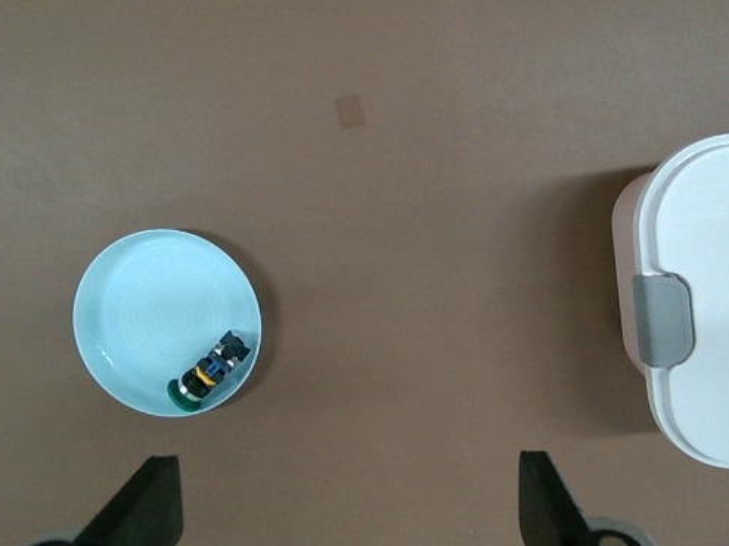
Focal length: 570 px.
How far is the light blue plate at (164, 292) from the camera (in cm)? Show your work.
Actual size ≈ 18.4 cm
Edges: (167, 229), (167, 416)
Size in the image = 416 - 229 = 187 px
Depth = focal length * actual size / size in the image = 570 * 18.4 / 187 = 56.1 cm
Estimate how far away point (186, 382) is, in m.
0.541
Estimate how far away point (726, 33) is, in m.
0.514
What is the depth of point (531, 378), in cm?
55.7
